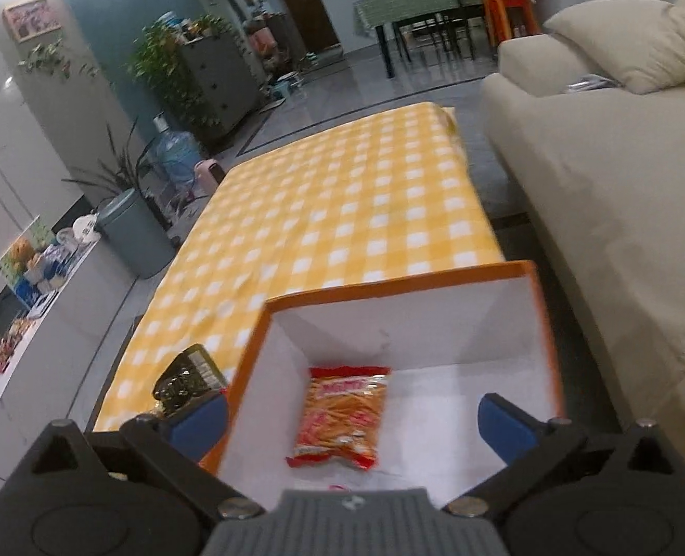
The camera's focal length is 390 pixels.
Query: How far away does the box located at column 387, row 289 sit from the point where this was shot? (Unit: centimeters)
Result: approx. 28.9 cm
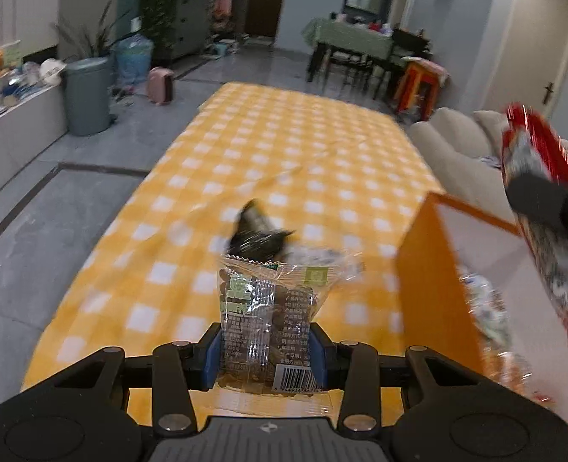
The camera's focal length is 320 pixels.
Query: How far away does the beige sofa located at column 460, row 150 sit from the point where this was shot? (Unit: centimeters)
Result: approx. 101.4 cm
